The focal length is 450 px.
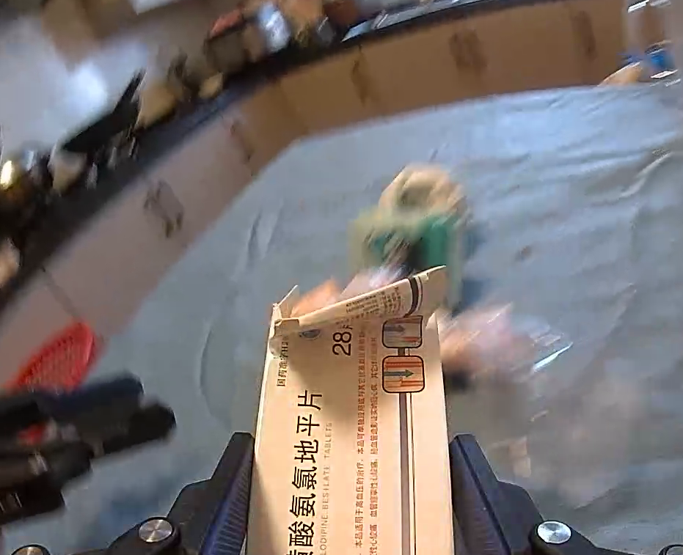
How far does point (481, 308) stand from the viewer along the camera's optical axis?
0.849 feet

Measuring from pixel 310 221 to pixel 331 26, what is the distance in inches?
56.18

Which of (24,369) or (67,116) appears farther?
(67,116)

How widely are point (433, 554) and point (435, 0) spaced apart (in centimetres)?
199.0

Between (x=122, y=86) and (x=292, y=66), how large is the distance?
0.734 m

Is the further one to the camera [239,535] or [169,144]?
[169,144]

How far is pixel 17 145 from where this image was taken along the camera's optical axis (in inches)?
48.71

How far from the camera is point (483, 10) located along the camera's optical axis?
1190 mm

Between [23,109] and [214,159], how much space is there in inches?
31.24

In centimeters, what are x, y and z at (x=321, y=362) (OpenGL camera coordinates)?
(-0.6, -2.5, -13.1)

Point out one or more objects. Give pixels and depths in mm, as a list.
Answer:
- white medicine box (359, 517): 98 mm

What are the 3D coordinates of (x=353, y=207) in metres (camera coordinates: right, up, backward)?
(0.011, 0.067, -0.432)

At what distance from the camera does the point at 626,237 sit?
10.00 inches

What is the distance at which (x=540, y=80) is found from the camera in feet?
4.093

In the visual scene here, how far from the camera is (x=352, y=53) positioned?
1.456 meters

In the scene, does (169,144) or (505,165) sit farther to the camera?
(169,144)

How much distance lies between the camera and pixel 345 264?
35.9 centimetres

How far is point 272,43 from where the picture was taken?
5.137ft
